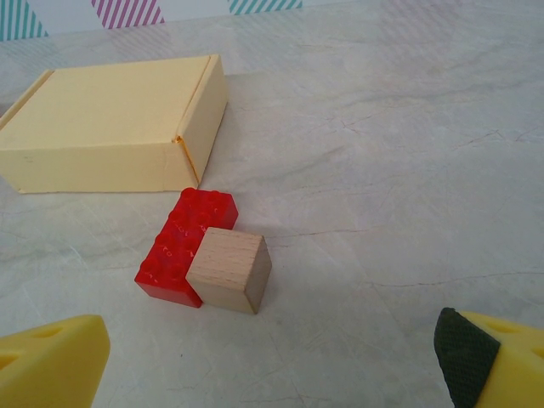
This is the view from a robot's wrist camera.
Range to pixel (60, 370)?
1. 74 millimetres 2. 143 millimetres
1
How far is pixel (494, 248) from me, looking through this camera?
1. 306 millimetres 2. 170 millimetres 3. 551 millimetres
2
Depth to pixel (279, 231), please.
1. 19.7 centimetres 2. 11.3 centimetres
1
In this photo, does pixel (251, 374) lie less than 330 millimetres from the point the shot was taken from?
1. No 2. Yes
2
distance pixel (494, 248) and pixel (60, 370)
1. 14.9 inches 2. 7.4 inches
2
